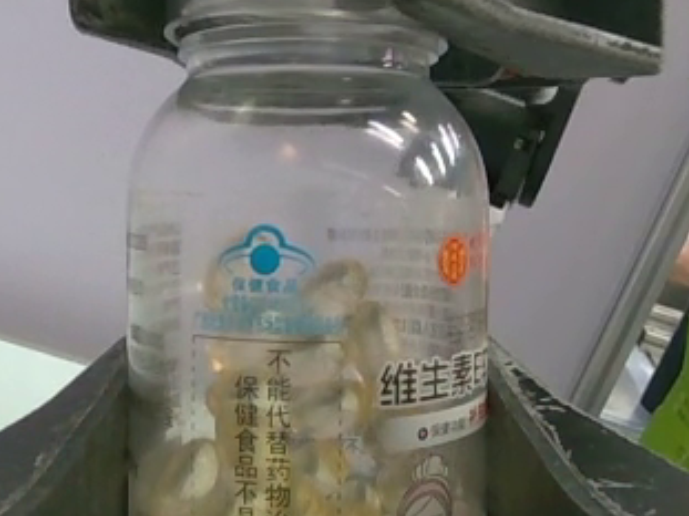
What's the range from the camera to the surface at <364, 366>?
10.7 cm

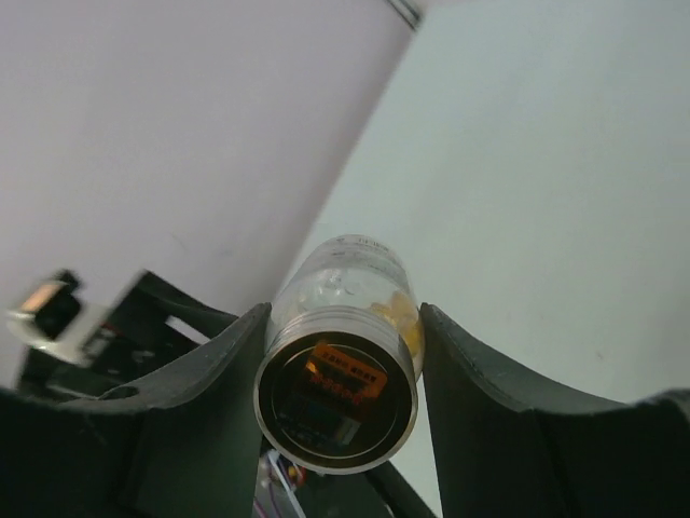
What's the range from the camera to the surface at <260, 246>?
87.5 cm

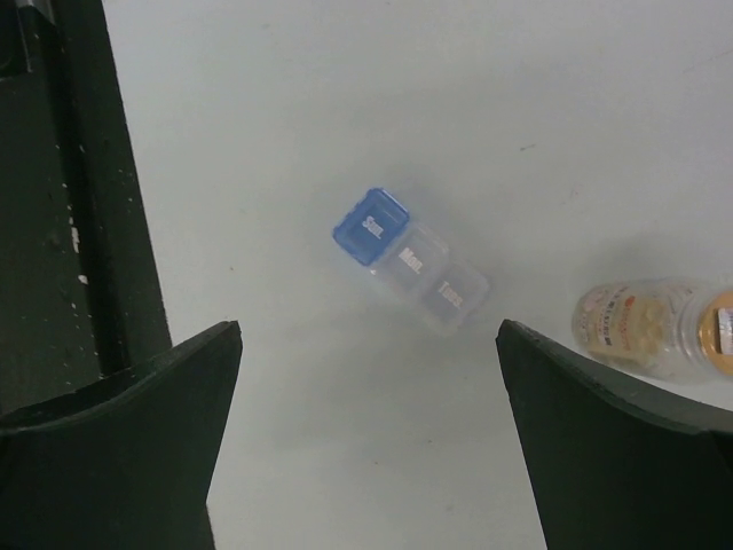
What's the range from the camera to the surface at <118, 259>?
26.9 cm

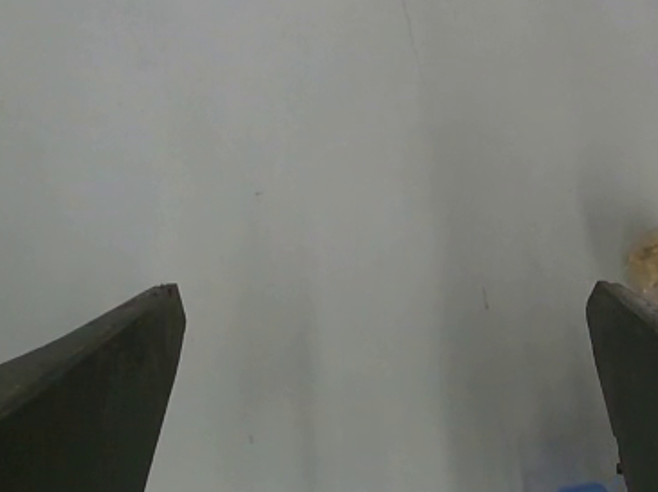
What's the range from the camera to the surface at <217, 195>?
29.4 cm

